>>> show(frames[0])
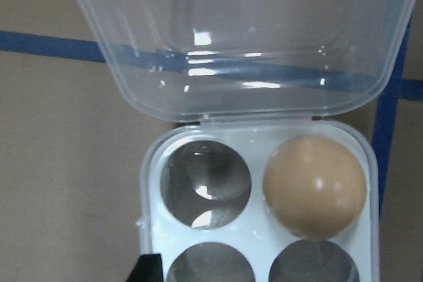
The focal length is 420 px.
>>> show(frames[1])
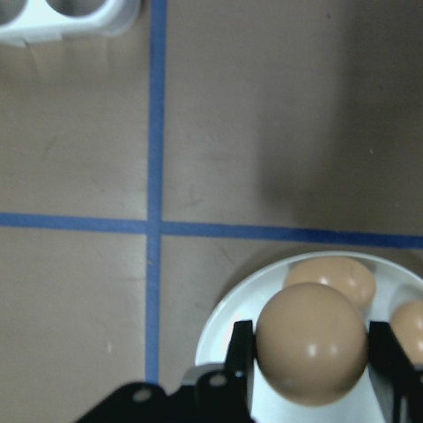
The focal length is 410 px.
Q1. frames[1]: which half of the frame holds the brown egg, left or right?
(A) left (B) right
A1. (B)

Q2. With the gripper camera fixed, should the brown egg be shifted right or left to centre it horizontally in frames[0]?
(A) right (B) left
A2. (B)

